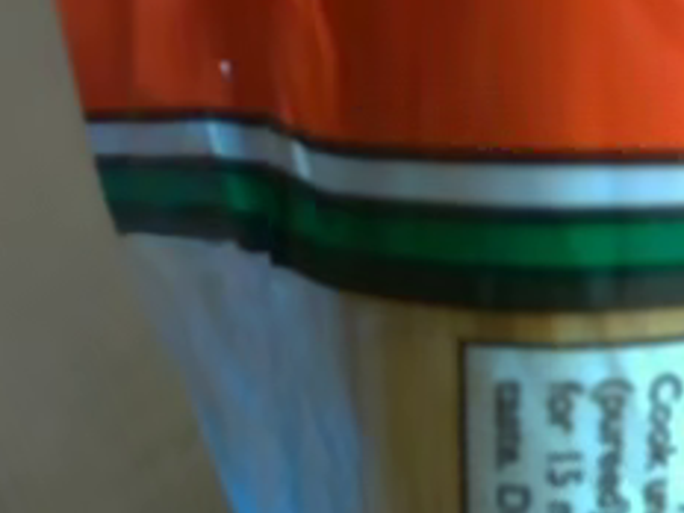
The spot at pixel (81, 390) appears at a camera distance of 0.336 m.
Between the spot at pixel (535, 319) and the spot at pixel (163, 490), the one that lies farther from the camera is the spot at pixel (163, 490).
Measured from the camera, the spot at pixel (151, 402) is 0.325 m away.
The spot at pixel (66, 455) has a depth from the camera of 0.351 m.
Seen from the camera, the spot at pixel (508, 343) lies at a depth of 0.052 m.
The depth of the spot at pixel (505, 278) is 0.052 m.
